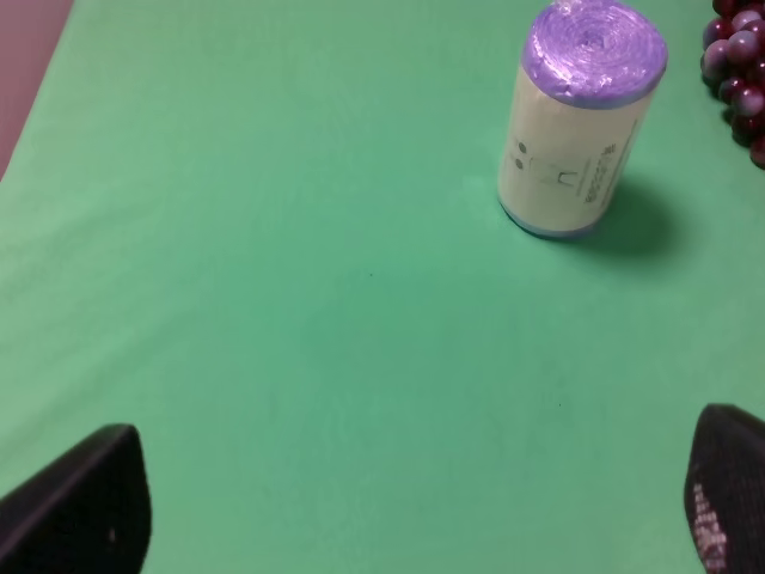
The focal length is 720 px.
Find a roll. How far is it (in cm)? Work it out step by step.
Position in the image: (579, 120)
Opposite edges: (514, 91), (633, 141)
Span in the image = √((633 - 514)² + (141 - 91)²) = 129 px
Real span ≈ 6.2 cm
Distance = focal length · real span / span in the image = 720 · 6.2 / 129 = 34.6 cm
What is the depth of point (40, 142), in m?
0.45
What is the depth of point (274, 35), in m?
0.50
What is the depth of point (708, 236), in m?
0.41
